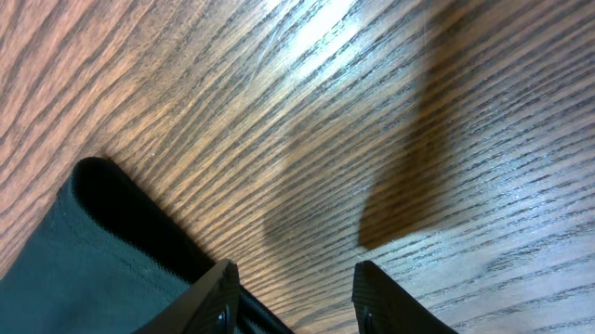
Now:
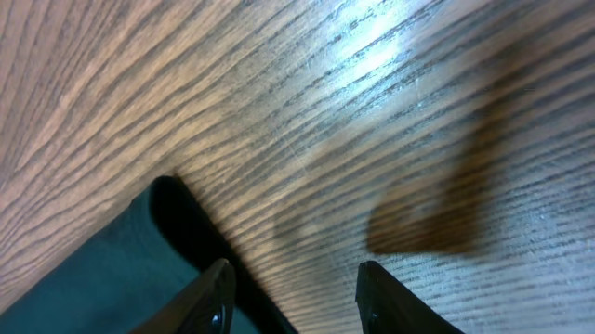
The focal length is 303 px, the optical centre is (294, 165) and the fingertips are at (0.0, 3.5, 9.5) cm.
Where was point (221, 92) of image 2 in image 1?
[130, 57]
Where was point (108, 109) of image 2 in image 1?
[18, 93]
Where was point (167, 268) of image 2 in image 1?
[111, 253]
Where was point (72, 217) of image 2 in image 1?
[11, 220]
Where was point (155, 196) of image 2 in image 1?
[80, 178]
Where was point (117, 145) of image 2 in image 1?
[38, 132]
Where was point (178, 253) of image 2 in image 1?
[115, 235]
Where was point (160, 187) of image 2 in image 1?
[85, 169]
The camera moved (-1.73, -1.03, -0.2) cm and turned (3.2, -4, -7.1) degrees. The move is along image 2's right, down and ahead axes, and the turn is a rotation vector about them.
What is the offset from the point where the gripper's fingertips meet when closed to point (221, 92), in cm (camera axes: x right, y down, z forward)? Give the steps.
Same point in image 1: (130, 57)
Lens distortion: small
Without the rotation = (130, 57) rotated by (-3.2, 4, 7.1) degrees = (172, 62)
Disparity in x = 172 − 221 = -49 px
Pixels from centre = 172 − 294 = -122 px
Depth = (focal length × move right − pixels from centre × move ahead) / disparity = (303 × (-1.73) − (-122) × (-0.2)) / (-49) = (-524.19 − 24.4) / (-49) = -548.59 / (-49) = 11.2 cm
Right of the camera = (x − centre x) × depth / focal length = (221 − 294) × 11.2 / 303 = -2.7 cm
Down from the camera = (y − centre y) × depth / focal length = (92 − 165) × 11.2 / 303 = -2.7 cm
Offset = (right, down, depth) − fingertips = (-2.7, -2.7, 11.2) − (0.0, 3.5, 9.5) = (-2.7, -6.2, 1.7) cm
Would closing now pinch that exact spot? no
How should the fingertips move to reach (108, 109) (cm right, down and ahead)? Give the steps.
Same point in image 1: (18, 93)
Lens distortion: small
Without the rotation = (18, 93) rotated by (-3.2, 4, 7.1) degrees = (67, 84)
Disparity in x = 67 − 108 = -41 px
Pixels from centre = 67 − 294 = -227 px
Depth = (focal length × move right − pixels from centre × move ahead) / disparity = (303 × (-1.73) − (-227) × (-0.2)) / (-41) = (-524.19 − 45.4) / (-41) = -569.59 / (-41) = 13.9 cm
Right of the camera ≈ -8.7 cm
Down from the camera ≈ -2.6 cm
Offset = (right, down, depth) − fingertips = (-8.7, -2.6, 13.9) − (0.0, 3.5, 9.5) = (-8.7, -6.1, 4.4) cm
Would closing now pinch that exact spot? no
